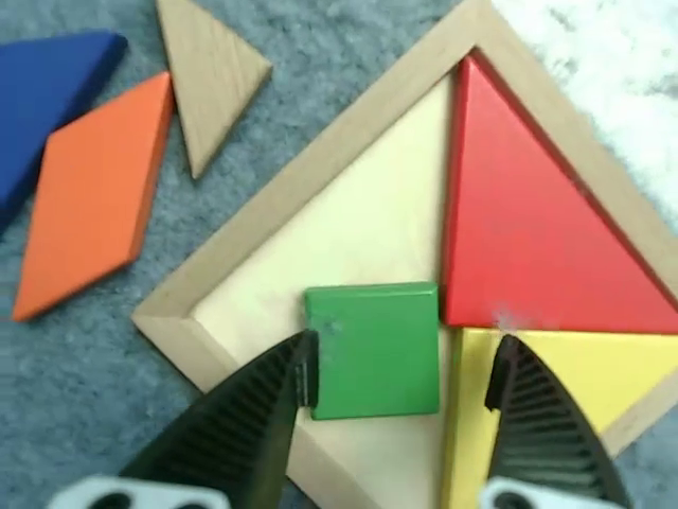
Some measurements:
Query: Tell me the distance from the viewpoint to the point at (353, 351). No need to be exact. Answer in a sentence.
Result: In camera coordinates, the point at (353, 351) has a depth of 12 cm.
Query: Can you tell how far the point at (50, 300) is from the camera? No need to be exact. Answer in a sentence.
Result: The z-distance from the camera to the point at (50, 300) is 12 cm.
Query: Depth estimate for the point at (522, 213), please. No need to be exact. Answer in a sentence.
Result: The point at (522, 213) lies at roughly 12 cm from the camera.
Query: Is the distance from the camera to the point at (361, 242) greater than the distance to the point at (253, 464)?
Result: Yes
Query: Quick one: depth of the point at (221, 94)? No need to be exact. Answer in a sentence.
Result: As far as I can tell, the point at (221, 94) is 12 cm from the camera.
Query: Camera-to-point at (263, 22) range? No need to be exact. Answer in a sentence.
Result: The distance between the lens and the point at (263, 22) is 12 cm.
